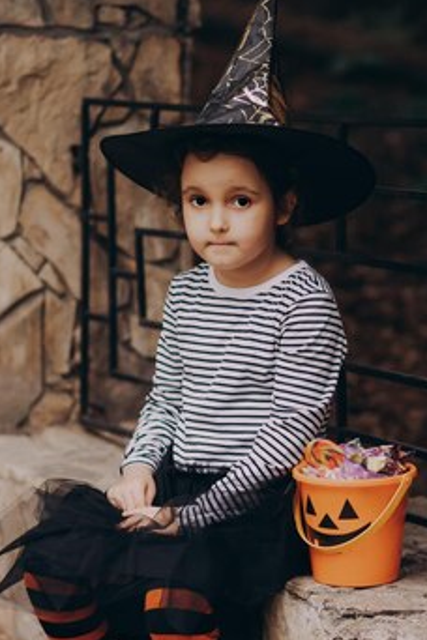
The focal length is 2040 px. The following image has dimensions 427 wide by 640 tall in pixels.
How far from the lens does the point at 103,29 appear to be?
5.34m

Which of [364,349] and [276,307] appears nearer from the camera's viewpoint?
[276,307]

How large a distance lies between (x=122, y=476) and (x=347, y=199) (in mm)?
734

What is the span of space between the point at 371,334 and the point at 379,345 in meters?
0.11

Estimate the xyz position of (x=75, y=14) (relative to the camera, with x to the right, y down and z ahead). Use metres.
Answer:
(-0.36, -0.80, 5.30)

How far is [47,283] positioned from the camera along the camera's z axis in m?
5.40

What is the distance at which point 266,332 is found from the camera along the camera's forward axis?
406 cm

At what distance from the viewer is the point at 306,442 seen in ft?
13.0

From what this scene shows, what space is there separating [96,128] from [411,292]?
3739mm

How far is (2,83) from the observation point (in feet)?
17.2

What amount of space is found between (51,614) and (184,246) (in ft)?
5.48

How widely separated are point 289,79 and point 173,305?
698 centimetres

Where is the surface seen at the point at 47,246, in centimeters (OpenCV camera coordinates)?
(-44, -20, 539)

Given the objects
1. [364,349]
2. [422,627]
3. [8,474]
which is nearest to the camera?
[422,627]

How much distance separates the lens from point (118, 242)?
5.42 m

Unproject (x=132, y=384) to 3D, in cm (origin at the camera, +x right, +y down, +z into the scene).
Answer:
(-22, 18, 556)

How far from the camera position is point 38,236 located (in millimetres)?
5370

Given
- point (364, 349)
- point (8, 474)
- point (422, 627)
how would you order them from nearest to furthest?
point (422, 627) → point (8, 474) → point (364, 349)

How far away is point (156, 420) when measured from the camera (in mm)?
4277

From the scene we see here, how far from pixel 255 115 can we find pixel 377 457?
0.72 metres

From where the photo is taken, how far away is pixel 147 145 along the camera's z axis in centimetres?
418

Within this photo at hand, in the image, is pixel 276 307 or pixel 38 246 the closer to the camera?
pixel 276 307

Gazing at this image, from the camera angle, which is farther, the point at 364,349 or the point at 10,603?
the point at 364,349
